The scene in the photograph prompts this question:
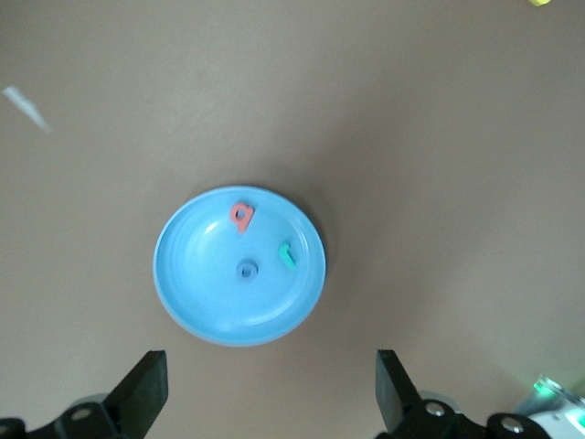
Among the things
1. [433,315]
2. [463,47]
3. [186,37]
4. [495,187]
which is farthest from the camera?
[433,315]

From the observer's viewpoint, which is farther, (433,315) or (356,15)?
(433,315)

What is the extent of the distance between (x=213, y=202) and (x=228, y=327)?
0.158 meters

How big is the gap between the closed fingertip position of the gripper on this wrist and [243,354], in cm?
32.7

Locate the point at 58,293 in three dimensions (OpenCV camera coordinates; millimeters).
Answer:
(-283, 83, 420)

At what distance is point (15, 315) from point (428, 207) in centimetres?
51.7

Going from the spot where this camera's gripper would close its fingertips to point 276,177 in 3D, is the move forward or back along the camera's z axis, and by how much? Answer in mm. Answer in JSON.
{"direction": "forward", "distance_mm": 247}

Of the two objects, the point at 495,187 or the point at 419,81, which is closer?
the point at 419,81

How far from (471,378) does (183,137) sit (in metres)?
0.511

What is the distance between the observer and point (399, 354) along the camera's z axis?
48.9 centimetres

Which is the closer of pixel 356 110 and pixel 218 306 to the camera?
pixel 356 110

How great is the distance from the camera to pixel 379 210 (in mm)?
434

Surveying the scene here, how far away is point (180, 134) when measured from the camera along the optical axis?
389 millimetres

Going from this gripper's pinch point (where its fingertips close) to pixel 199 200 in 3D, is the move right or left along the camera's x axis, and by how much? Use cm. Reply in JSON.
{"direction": "left", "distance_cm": 9.4}

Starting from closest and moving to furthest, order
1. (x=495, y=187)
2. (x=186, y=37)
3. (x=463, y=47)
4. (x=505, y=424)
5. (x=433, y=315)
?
(x=505, y=424), (x=186, y=37), (x=463, y=47), (x=495, y=187), (x=433, y=315)

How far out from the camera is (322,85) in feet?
1.281

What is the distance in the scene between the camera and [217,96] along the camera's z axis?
0.383 meters

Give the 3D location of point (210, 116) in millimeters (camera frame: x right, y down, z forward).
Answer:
(-93, -117, 387)

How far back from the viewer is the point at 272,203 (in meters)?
0.403

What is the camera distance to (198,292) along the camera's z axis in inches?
17.05

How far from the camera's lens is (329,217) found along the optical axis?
0.430 m

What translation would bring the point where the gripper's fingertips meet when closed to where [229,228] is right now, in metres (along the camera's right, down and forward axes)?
(-0.067, -0.057, 0.253)

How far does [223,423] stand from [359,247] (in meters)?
0.312

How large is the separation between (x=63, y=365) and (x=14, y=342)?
0.205 feet

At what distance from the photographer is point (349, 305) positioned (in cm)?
46.3

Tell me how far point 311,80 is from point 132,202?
9.57 inches

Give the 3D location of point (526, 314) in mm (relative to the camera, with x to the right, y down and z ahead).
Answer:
(325, 127, 493)
